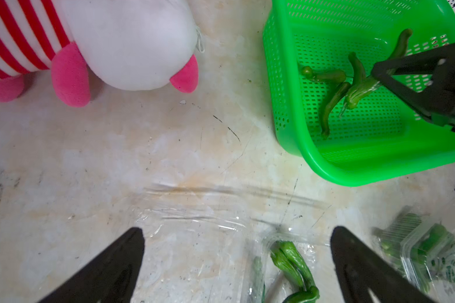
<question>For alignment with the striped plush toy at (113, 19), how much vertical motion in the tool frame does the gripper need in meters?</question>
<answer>up: 0.089 metres</answer>
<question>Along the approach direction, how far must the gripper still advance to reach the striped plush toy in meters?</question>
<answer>~0.116 metres</answer>
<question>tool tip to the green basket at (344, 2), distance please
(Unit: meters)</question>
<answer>~0.361 metres</answer>
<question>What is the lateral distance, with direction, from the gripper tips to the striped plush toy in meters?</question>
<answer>left: 0.099 metres</answer>
